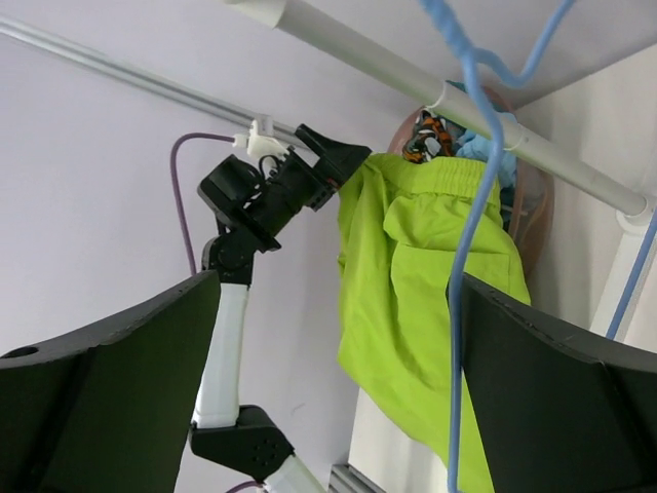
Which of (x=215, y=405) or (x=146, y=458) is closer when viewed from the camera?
(x=146, y=458)

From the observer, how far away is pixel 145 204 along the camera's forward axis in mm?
788

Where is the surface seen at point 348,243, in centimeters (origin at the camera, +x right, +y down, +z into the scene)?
(3.9, 0.1, 66.3)

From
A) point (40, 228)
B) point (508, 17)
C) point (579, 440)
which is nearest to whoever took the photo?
point (579, 440)

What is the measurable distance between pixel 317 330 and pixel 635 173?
0.673 meters

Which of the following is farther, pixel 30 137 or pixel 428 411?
pixel 30 137

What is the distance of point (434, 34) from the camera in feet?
1.669

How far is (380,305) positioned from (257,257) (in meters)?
0.413

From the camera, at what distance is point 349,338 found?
1.894 feet

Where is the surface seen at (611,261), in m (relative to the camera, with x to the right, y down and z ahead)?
(0.363, 0.023, 0.482)

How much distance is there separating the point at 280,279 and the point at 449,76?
545 millimetres

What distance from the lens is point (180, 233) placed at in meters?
0.814

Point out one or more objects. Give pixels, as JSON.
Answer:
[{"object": "bare blue hanger", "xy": [460, 256]}]

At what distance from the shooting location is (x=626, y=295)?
17.71 inches

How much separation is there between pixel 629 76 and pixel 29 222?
0.979 metres

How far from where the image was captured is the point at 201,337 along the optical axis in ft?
0.373

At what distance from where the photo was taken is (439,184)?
51.0cm

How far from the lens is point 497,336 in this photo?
0.327 feet
